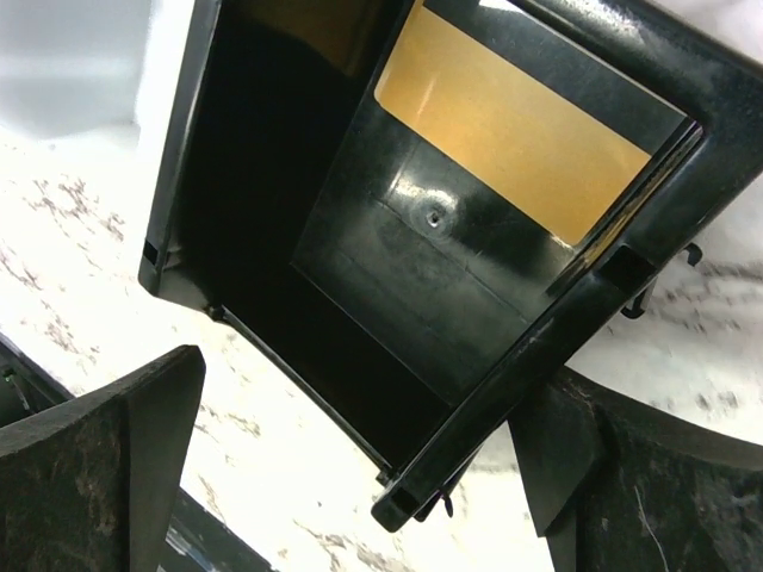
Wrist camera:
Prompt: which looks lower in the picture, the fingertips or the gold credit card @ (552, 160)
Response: In the picture, the fingertips appear lower than the gold credit card @ (552, 160).

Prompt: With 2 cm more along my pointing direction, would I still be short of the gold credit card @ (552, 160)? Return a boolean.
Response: true

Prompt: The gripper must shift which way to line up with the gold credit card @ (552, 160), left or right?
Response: To bring the tool in line with the gold credit card @ (552, 160), nudge it right.

